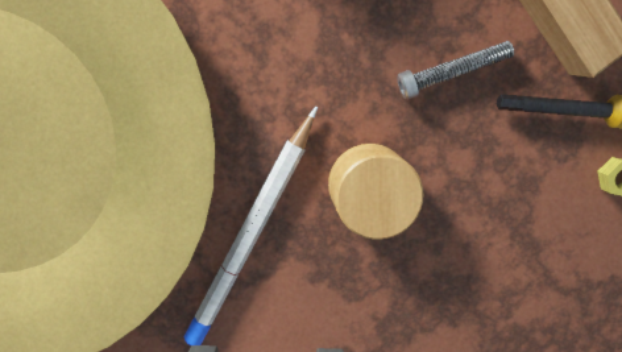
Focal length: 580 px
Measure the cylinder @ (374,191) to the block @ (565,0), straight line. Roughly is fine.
Just about 11 cm.
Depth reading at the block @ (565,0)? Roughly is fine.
25 cm or so.
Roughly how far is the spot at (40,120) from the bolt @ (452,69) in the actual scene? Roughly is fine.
The distance is about 19 cm.
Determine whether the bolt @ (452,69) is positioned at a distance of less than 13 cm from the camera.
no
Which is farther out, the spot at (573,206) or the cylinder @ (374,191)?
The spot at (573,206) is farther.
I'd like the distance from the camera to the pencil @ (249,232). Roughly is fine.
Around 27 cm.
